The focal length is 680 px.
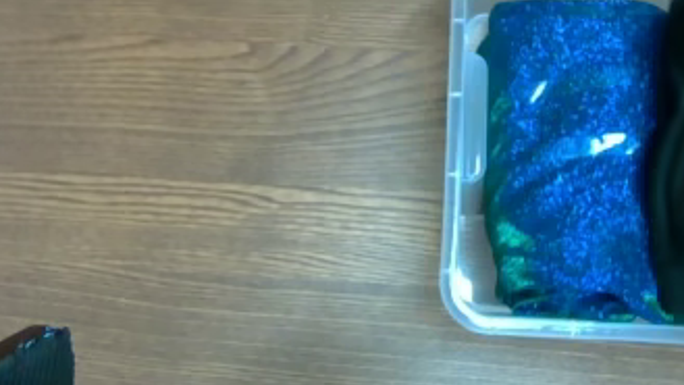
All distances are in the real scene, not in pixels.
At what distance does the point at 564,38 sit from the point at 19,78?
1.469 ft

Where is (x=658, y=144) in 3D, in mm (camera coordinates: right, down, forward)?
(195, -29, 401)

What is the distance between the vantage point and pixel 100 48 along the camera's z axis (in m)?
0.586

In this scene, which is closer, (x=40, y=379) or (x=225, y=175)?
(x=40, y=379)

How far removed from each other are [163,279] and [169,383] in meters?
0.076

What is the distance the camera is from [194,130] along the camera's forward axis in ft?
1.845

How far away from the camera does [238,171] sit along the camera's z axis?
552 millimetres

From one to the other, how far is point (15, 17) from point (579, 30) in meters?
0.475

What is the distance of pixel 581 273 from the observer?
392mm

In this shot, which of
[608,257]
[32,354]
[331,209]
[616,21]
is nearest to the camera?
[32,354]

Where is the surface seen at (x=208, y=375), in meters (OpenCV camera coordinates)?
(-0.097, 0.133, 0.521)

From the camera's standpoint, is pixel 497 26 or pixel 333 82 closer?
pixel 497 26

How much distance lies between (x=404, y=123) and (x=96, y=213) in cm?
25.5

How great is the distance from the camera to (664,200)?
39.0 centimetres

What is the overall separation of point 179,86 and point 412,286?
0.830 feet

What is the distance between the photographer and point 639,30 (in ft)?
1.413

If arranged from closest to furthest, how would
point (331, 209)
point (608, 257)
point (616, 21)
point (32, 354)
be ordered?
point (32, 354), point (608, 257), point (616, 21), point (331, 209)

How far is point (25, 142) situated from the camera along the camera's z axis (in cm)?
57.3

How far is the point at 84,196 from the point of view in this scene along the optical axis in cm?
55.9

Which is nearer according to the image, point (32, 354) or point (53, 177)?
point (32, 354)

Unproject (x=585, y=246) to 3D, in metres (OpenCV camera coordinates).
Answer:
(0.145, 0.032, 0.395)

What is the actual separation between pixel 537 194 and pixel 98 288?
1.117 feet

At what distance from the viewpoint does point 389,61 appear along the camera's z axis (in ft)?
1.839
